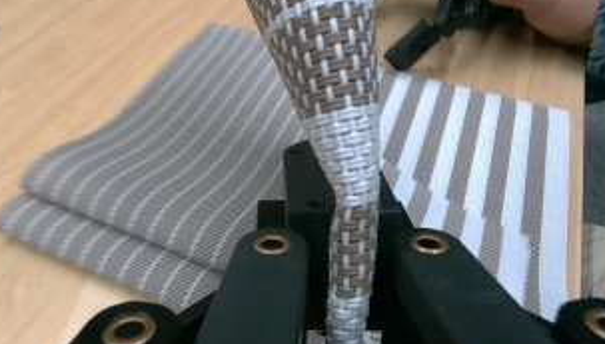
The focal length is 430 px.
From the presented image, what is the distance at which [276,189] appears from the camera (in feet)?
0.835

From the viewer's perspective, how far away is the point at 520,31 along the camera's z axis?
401 millimetres

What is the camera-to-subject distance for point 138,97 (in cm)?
32.3

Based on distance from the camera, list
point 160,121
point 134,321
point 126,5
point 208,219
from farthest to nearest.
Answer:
point 126,5 → point 160,121 → point 208,219 → point 134,321

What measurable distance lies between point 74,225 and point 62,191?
0.022m

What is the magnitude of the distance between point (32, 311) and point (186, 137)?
0.135 m

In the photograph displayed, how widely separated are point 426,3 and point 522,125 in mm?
184

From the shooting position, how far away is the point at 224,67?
0.343m

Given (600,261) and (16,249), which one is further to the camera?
(600,261)

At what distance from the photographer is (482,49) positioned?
379 mm

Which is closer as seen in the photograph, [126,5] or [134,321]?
[134,321]

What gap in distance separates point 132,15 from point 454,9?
280mm

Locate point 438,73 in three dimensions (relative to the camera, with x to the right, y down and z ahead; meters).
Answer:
(0.109, -0.079, 0.354)

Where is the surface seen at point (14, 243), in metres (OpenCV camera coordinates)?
(-0.169, 0.042, 0.250)

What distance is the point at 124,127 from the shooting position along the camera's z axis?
29.6 cm

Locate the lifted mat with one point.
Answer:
[344,105]

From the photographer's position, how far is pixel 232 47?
14.28 inches

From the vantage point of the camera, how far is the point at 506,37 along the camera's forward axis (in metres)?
0.393
